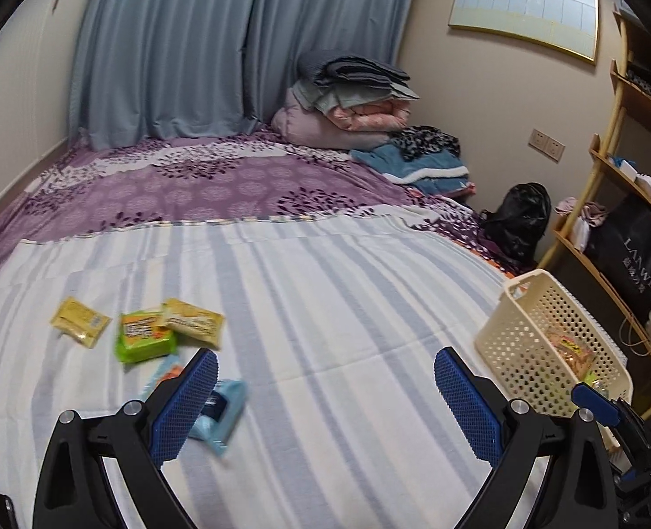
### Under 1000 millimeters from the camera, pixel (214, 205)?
Yes

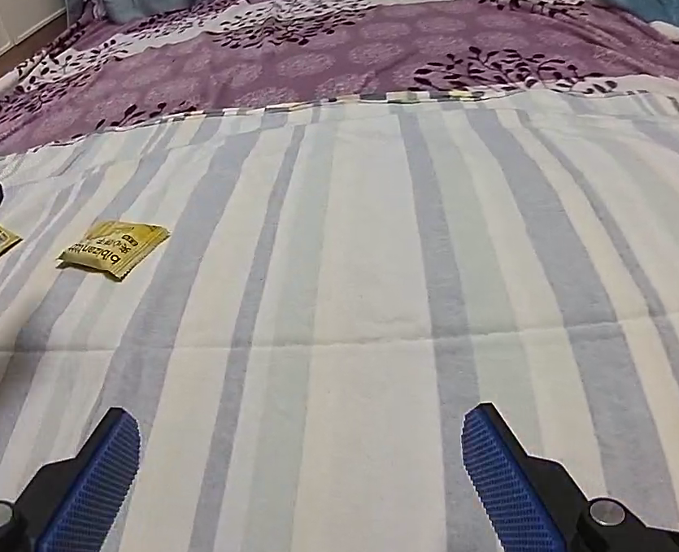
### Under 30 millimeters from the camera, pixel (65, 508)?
No

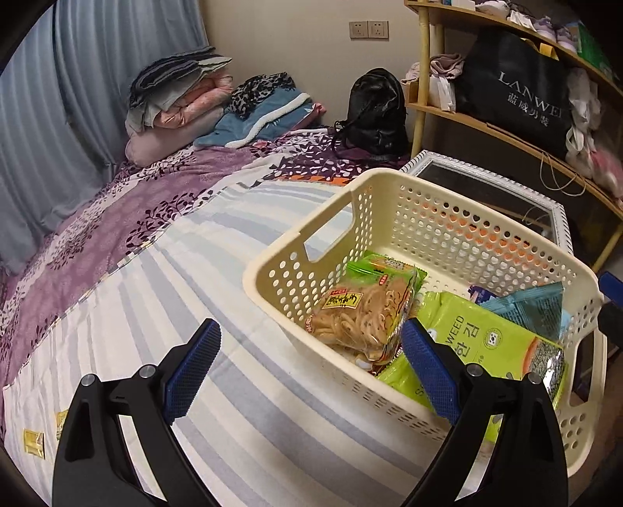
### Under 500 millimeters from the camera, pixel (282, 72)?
No

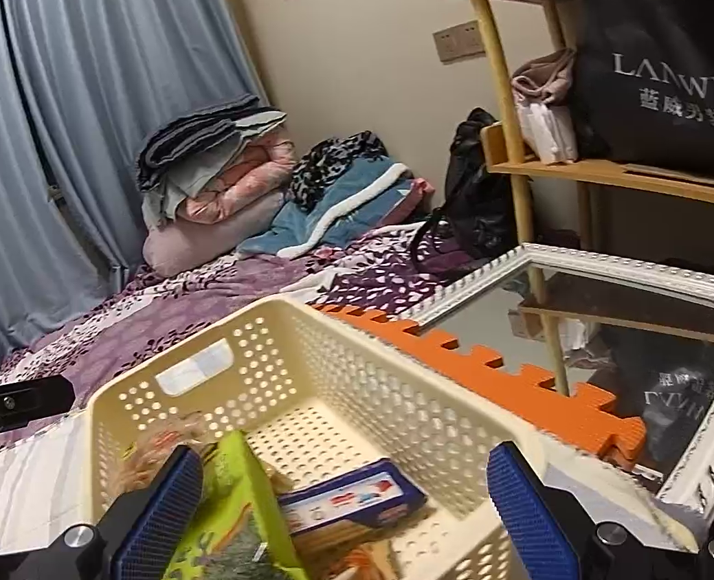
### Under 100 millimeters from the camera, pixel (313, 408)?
No

